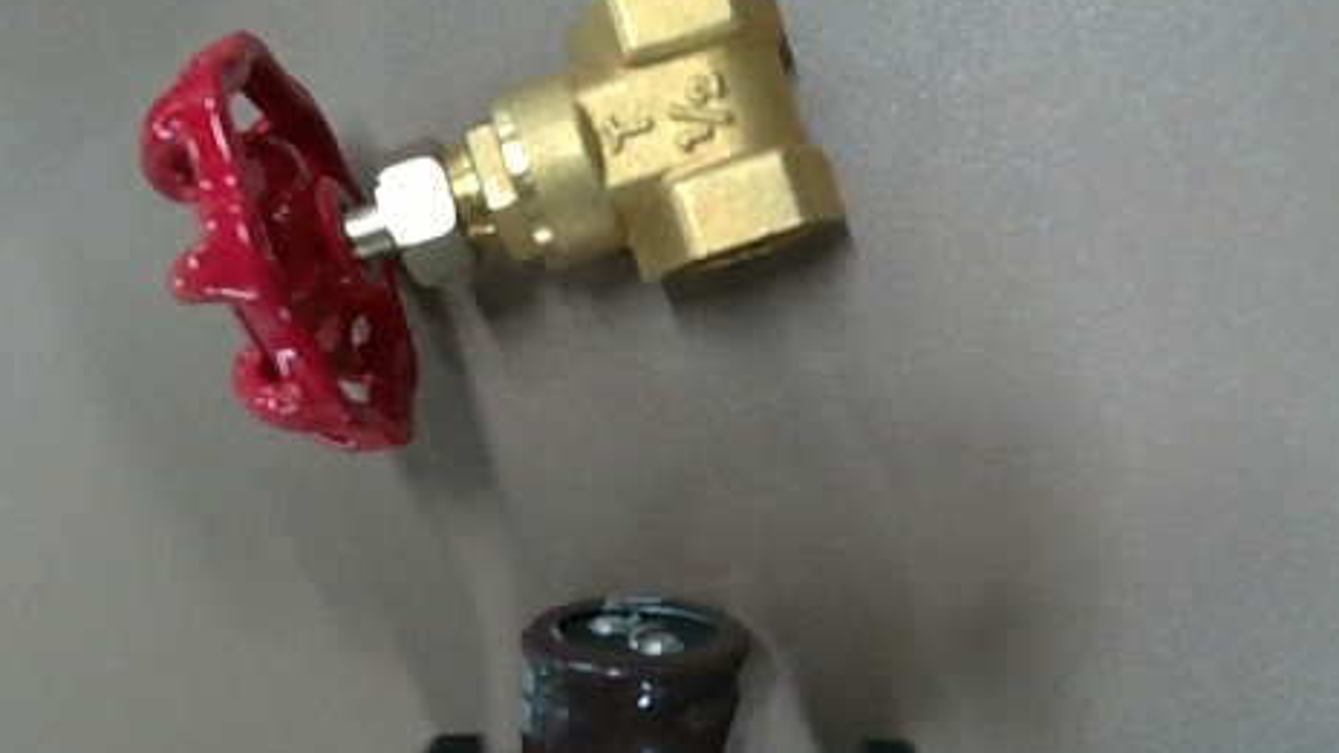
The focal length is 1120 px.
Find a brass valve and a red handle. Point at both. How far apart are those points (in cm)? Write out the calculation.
Brass valve: at (668, 154), depth ≈ 12.9 cm
Red handle: at (321, 370), depth ≈ 12.2 cm
Gap across the image ≈ 4.5 cm
Depth gap = 12.9 − 12.2 = 0.7 cm
Distance = √(gap across the image² + depth gap²) = √(4.5² + 0.7²) = 4.6 cm
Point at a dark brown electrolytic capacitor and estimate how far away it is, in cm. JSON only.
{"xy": [630, 679], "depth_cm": 13.4}
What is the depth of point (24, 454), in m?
0.181
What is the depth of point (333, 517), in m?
0.171
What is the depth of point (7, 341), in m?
0.179
